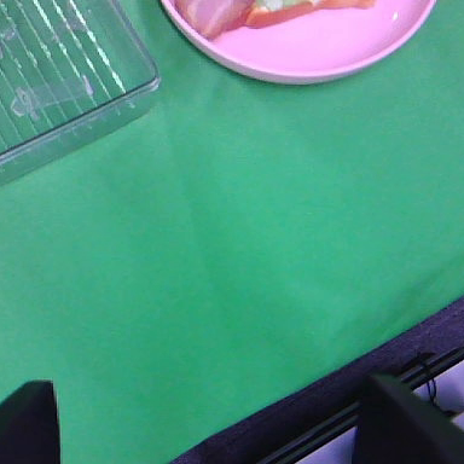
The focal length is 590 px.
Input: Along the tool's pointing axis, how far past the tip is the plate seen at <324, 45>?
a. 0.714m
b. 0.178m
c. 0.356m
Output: c
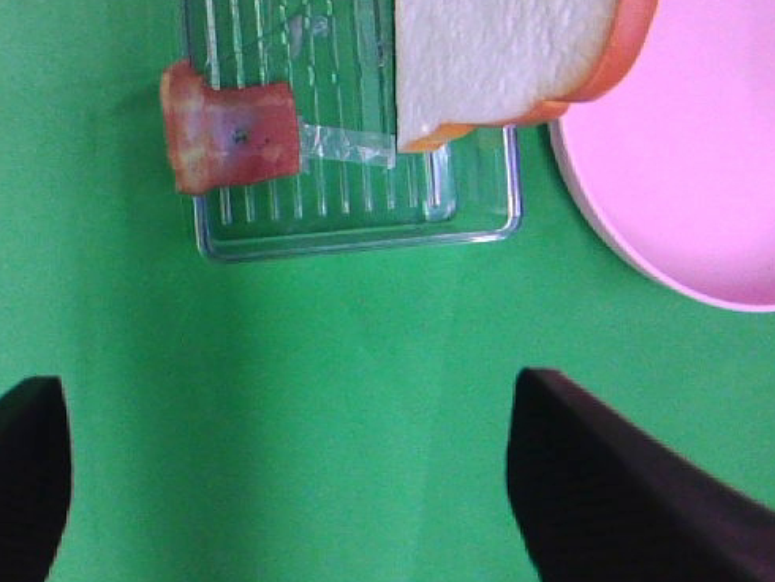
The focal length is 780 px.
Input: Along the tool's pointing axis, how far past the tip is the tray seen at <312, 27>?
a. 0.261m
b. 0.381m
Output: a
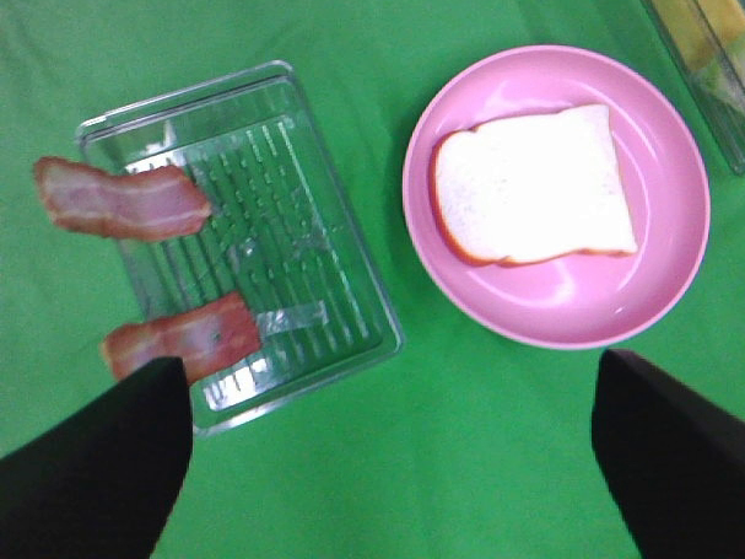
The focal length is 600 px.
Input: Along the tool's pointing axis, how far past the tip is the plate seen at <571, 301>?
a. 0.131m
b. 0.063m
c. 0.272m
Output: c
